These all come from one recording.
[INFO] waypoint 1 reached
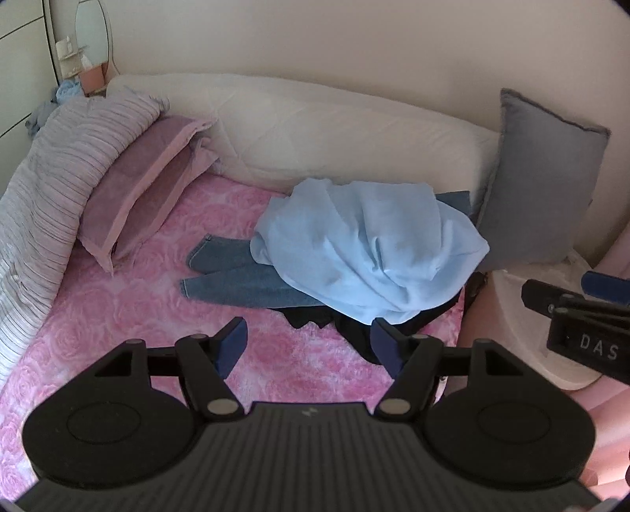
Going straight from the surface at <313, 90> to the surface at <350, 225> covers 0.416 m.
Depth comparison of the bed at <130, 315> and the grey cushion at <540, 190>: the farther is the bed.
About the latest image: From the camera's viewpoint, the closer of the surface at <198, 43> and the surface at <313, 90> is the surface at <313, 90>.
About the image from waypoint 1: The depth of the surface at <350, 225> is 0.473 m.
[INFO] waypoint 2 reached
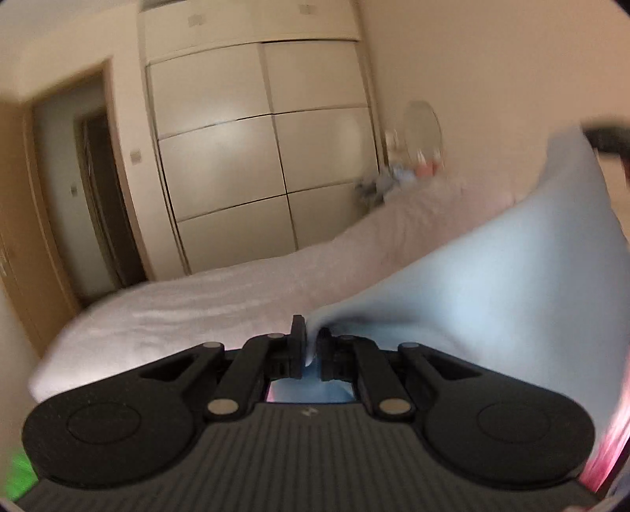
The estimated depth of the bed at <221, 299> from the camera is 0.994 m.
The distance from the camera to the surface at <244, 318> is 0.864 m.
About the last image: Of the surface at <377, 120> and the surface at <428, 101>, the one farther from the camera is the surface at <377, 120>.
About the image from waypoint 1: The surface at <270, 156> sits 0.722 m from the camera.
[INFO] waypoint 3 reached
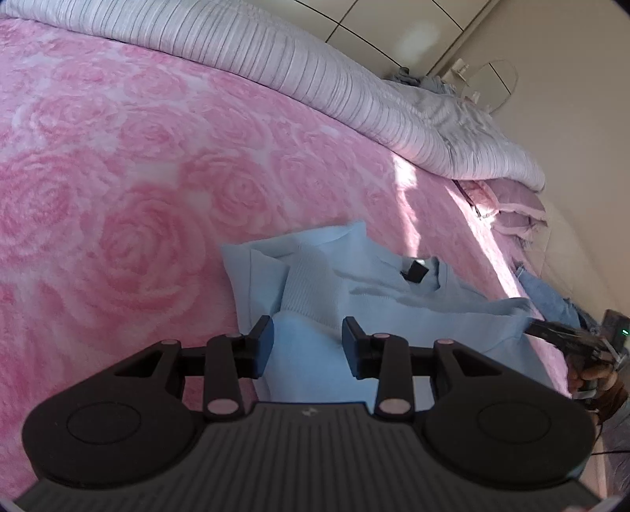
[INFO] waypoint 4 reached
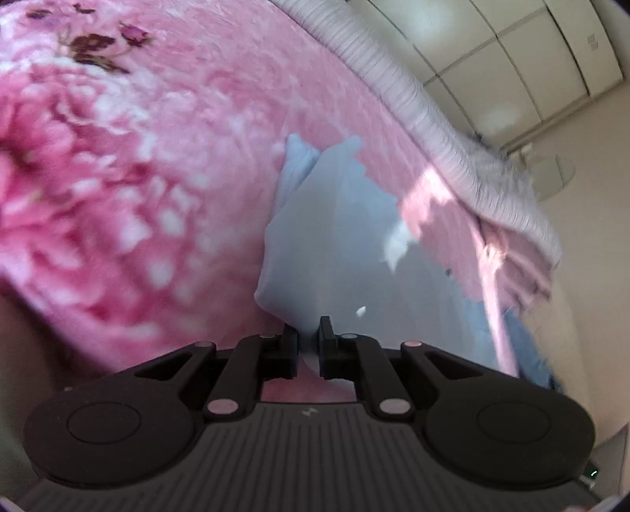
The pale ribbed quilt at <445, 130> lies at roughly 0.786 m from the camera.
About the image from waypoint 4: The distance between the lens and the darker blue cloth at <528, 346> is 0.699 m.
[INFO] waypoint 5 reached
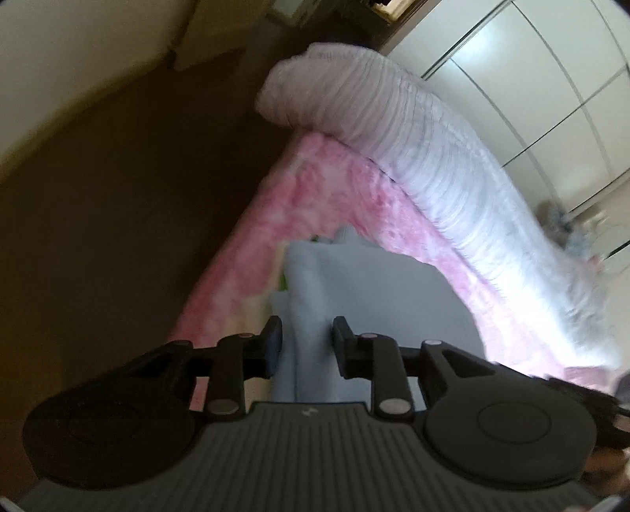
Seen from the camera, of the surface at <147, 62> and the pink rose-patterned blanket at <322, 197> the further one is the surface at <147, 62>.
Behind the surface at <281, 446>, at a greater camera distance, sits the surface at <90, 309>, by 0.592 m.
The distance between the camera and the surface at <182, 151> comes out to 1.026 m.
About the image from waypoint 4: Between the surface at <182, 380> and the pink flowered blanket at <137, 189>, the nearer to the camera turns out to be the surface at <182, 380>.
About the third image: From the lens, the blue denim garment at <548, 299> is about 0.672 m away.
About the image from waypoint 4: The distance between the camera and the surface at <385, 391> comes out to 0.064 m.
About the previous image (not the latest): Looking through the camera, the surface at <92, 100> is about 0.128 m away.
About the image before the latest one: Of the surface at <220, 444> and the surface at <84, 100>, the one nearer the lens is the surface at <220, 444>.
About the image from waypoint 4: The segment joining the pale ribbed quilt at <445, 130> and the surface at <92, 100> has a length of 0.905 m.
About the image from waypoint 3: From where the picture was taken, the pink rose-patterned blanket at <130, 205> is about 0.196 m away.
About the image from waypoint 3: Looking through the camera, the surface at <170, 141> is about 0.270 m away.
